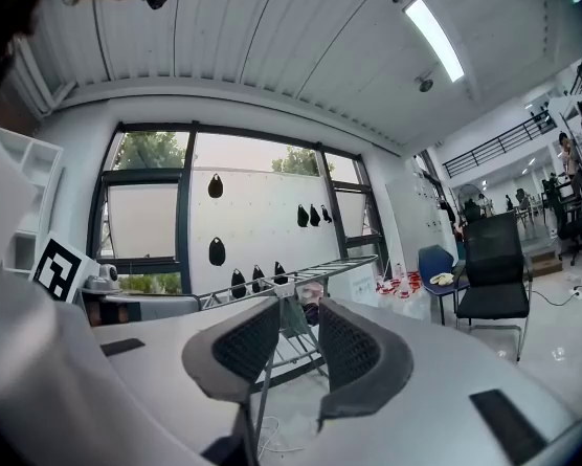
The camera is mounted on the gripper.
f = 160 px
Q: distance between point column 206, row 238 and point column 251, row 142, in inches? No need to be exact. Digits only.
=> 50
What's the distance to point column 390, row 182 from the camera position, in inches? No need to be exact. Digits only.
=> 82
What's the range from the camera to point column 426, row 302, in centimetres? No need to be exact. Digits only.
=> 120
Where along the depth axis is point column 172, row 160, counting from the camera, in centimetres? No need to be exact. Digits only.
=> 133
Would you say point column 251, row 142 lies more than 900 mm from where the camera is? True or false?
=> true
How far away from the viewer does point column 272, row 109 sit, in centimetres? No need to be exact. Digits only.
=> 153
